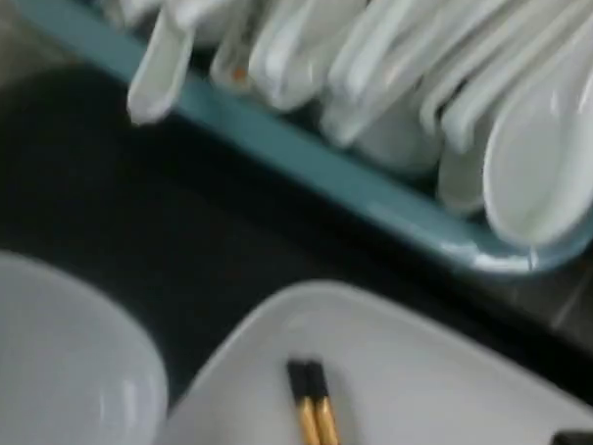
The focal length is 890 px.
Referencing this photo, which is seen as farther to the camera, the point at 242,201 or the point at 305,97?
the point at 242,201

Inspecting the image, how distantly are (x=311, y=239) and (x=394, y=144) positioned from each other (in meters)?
0.074

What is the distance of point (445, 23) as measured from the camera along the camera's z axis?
319 millimetres

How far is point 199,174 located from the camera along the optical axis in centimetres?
39.1

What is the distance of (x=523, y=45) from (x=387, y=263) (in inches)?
4.33

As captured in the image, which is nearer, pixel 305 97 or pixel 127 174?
pixel 305 97

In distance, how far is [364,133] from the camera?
1.069 ft

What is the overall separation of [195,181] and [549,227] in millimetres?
162

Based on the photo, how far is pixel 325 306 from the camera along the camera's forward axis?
1.230 feet

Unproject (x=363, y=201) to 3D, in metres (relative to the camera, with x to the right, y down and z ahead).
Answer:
(0.023, -0.007, 0.308)

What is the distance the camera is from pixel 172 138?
39.3cm

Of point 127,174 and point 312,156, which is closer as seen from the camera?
point 312,156

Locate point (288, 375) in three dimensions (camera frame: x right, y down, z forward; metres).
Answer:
(-0.003, 0.065, 0.375)

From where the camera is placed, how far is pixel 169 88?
0.299 meters

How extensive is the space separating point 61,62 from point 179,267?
10.6 centimetres

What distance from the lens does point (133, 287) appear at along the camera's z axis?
0.384m

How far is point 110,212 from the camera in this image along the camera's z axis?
0.390 metres

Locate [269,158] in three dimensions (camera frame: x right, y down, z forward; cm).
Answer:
(-1.0, -2.2, 31.2)

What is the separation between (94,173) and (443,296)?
0.161m

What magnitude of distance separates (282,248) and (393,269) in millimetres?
49

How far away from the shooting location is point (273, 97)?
314mm
